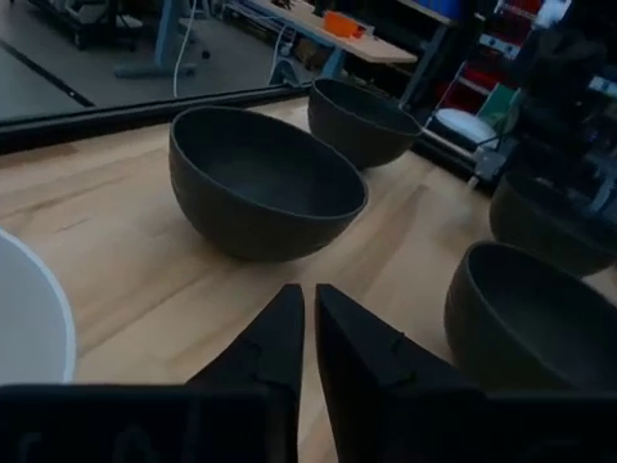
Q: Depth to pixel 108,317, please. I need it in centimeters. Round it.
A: It's about 23 cm away.
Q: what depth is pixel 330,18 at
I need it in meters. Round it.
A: 1.98 m.
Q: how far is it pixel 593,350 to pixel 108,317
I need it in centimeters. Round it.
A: It's about 34 cm.
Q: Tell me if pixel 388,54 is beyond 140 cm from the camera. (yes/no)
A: yes
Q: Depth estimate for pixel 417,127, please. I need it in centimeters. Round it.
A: The depth is 55 cm.
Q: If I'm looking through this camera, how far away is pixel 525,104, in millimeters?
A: It's 618 mm away.
